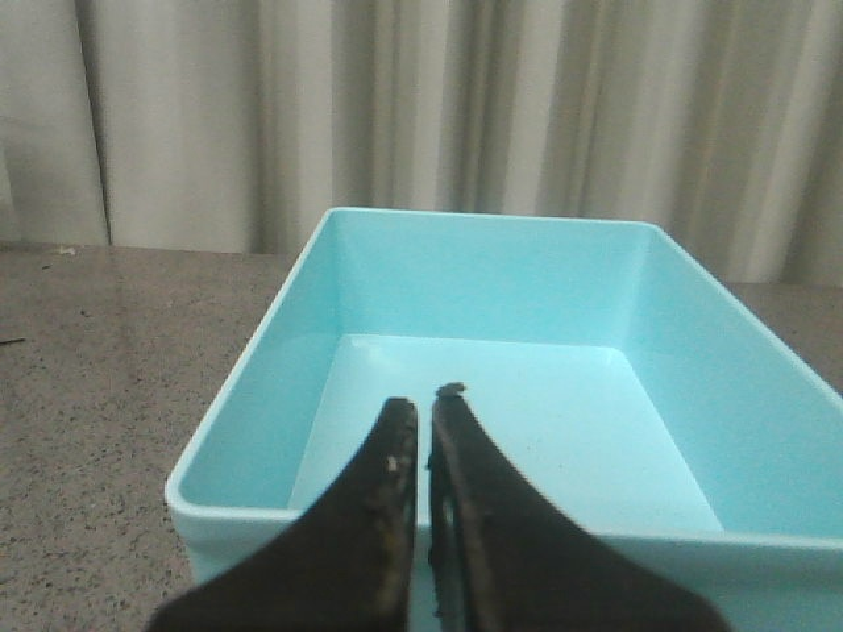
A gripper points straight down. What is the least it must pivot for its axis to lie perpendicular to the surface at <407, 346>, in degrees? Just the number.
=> 2
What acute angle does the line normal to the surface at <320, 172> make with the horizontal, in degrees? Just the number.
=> 1
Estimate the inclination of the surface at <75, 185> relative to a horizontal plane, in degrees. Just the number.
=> 87
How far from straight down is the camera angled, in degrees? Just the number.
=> 65
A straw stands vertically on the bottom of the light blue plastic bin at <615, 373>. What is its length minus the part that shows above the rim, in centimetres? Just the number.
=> 9.7
